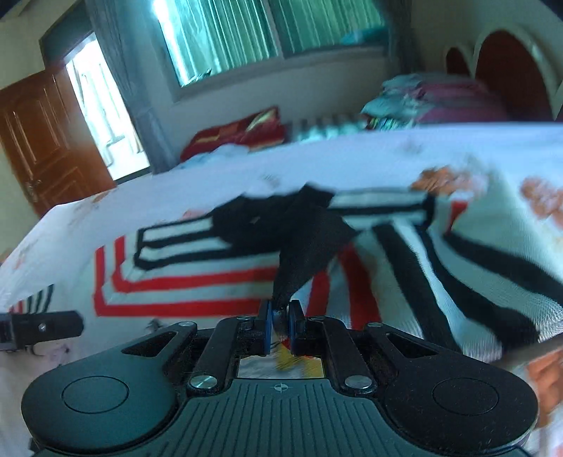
Question: I'd like the distance from the camera to the point at (x=212, y=137). Answer in centimeters. Tell me briefly.
Answer: The scene depth at the point at (x=212, y=137) is 151.3 cm.

Question: Which one is deeper in the image, the point at (x=372, y=237) or the point at (x=156, y=171)? Answer in a sentence.
Answer: Given the point at (x=156, y=171) and the point at (x=372, y=237), the farther one from the lens is the point at (x=156, y=171).

Question: What's the distance to the point at (x=231, y=303) from the camera position in centimeters? Answer in a sentence.
Answer: The distance between the lens and the point at (x=231, y=303) is 22.6 cm.

Question: What is the distance between the camera and the point at (x=169, y=400) in centimeters? Tell me briefly.
Answer: The scene depth at the point at (x=169, y=400) is 4.7 cm.

Question: camera to the point at (x=135, y=318) distance pls
Answer in centimeters. Answer in a sentence.
Answer: The point at (x=135, y=318) appears at a camera distance of 23.8 cm.

Question: How far is the point at (x=503, y=225) from where the picture was taken in centimeters? Answer in a sentence.
Answer: From the viewpoint of this photo, the point at (x=503, y=225) is 19.5 cm away.

